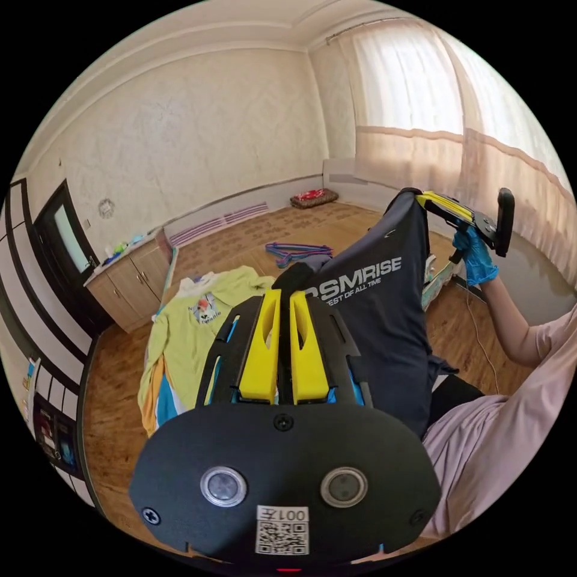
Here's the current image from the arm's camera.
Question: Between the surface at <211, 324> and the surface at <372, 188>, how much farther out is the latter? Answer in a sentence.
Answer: From the camera, the surface at <372, 188> is more distant than the surface at <211, 324> by 90.7cm.

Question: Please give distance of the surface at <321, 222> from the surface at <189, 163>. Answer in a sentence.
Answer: From the surface at <321, 222> to the surface at <189, 163> it is 156.6cm.

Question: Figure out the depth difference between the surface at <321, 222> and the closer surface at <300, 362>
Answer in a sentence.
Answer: The depth of the surface at <321, 222> minus the depth of the surface at <300, 362> comes out to 136.1cm.

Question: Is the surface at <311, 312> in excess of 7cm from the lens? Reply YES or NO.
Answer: YES

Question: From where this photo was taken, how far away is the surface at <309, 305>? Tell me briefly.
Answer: The camera is separated from the surface at <309, 305> by 10.6cm.

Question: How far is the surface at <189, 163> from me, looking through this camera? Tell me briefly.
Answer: The camera is separated from the surface at <189, 163> by 130.8cm.

